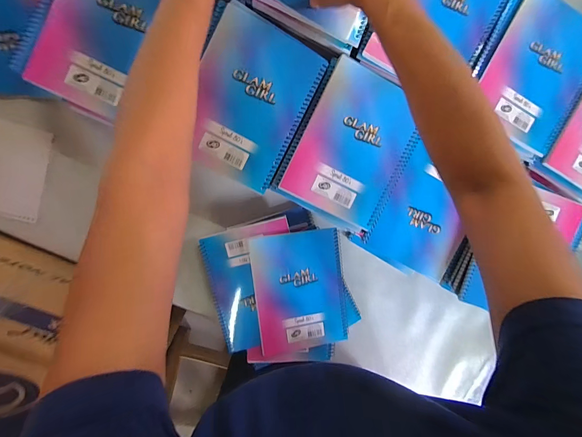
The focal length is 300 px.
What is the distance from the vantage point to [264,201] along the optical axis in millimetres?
530

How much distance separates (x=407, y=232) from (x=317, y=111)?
222 mm

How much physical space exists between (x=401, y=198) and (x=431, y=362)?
362 mm

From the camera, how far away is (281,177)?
42.1 cm

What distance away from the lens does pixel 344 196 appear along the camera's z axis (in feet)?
1.406

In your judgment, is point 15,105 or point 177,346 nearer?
point 15,105

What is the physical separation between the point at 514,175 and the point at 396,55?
0.154 m

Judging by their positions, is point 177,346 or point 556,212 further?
point 177,346

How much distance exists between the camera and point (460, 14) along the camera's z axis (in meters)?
0.419

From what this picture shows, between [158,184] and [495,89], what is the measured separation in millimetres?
483

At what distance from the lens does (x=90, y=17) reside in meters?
0.363

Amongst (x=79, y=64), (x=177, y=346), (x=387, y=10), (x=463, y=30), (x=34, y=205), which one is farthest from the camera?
(x=177, y=346)

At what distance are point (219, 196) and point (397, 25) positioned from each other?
1.140 ft

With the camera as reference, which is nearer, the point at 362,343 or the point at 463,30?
the point at 463,30

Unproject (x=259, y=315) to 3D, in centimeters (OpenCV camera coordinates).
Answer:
(-5.1, 15.9, 49.6)

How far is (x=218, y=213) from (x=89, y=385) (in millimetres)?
363

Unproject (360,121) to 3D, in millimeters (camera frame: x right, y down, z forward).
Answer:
(97, -135, 421)

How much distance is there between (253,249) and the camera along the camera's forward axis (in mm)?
485

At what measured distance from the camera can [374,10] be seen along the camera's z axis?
28.7 cm

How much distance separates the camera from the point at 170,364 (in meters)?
1.144

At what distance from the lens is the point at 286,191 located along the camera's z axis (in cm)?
42.3

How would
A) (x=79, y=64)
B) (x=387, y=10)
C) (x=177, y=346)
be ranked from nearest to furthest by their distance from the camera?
(x=387, y=10), (x=79, y=64), (x=177, y=346)

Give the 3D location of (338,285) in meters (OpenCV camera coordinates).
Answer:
(0.080, 0.115, 0.513)
